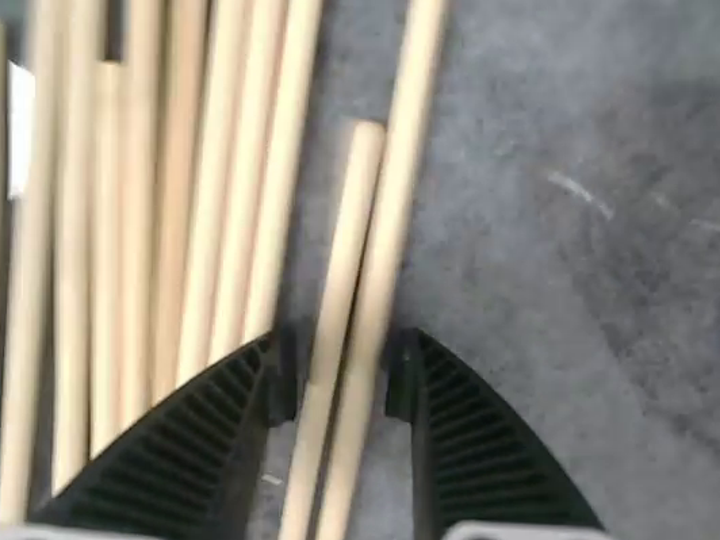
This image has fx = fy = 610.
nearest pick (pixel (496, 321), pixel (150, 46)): pixel (150, 46)
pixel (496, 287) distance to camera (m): 0.123
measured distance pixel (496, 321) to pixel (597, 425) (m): 0.034
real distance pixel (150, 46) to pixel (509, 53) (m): 0.063
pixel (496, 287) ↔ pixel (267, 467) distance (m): 0.061
